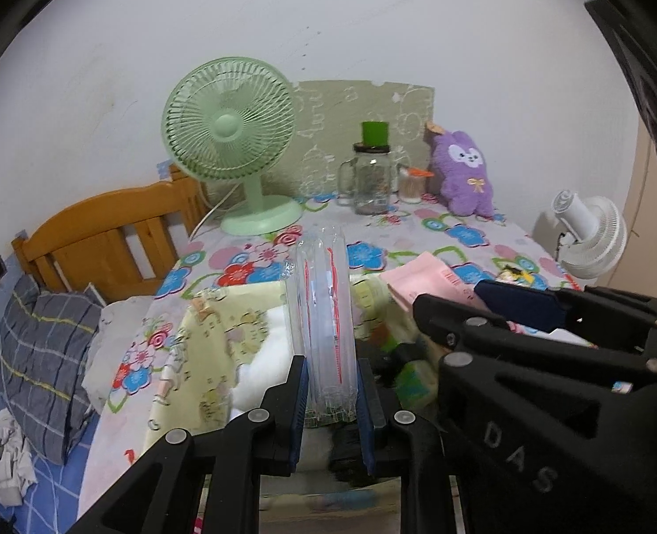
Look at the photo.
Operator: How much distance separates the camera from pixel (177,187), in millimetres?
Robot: approximately 557 millimetres
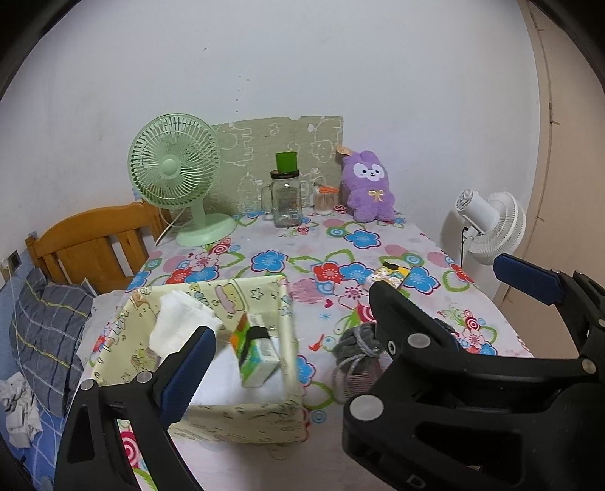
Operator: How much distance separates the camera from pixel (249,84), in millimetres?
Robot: approximately 487 millimetres
